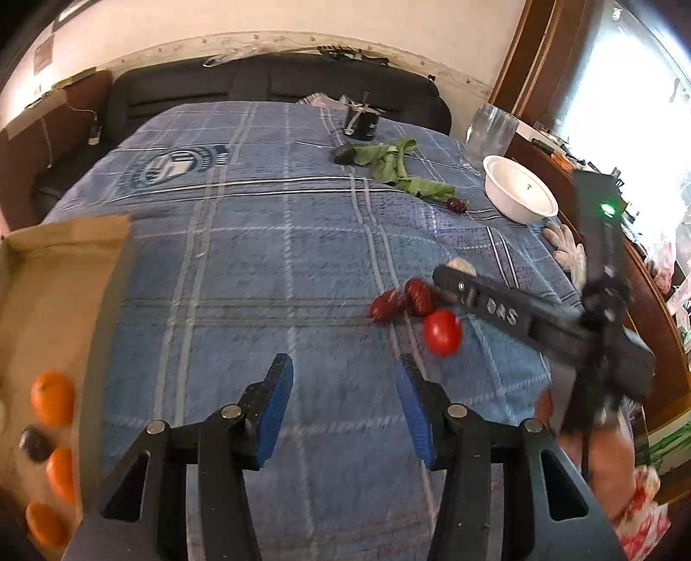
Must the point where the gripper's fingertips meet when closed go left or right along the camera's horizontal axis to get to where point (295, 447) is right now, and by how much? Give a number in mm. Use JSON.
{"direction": "left", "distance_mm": 27}

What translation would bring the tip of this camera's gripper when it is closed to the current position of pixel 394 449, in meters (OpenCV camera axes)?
(0.030, 0.058, 0.004)

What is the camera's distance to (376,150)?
13.52 inches

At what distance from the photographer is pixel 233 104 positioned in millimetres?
428

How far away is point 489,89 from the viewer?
1.048 m

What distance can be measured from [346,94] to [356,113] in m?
0.838

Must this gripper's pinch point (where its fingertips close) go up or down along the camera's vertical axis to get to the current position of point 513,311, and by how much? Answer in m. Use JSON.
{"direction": "up", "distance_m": 0.025}

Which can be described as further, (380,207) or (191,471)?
(380,207)

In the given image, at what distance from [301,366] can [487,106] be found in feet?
1.728

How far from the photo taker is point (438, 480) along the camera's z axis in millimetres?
124

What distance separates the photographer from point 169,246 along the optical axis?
0.187 m

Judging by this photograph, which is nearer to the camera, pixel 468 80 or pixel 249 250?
pixel 249 250

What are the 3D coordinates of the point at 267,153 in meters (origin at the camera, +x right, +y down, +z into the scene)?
(-0.102, -0.181, 0.308)

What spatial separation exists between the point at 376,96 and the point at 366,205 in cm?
108.8

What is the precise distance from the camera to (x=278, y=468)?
116 mm

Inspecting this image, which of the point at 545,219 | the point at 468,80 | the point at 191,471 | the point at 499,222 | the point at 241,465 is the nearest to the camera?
the point at 241,465

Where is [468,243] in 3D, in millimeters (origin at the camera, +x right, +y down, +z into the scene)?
(137, -52, 268)

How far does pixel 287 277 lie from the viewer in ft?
0.640

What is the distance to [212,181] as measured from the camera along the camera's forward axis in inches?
9.78

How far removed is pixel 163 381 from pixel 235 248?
11.8 centimetres

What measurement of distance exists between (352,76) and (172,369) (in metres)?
1.293

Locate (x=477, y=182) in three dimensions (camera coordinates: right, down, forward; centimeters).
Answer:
(23.3, -18.8, 39.5)

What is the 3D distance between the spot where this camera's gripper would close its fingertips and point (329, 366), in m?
0.033

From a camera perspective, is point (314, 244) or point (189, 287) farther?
point (314, 244)

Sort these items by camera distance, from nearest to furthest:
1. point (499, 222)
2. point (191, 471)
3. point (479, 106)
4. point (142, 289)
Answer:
1. point (191, 471)
2. point (142, 289)
3. point (499, 222)
4. point (479, 106)

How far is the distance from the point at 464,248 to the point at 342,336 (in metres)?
0.177

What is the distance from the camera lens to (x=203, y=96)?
84.9 centimetres
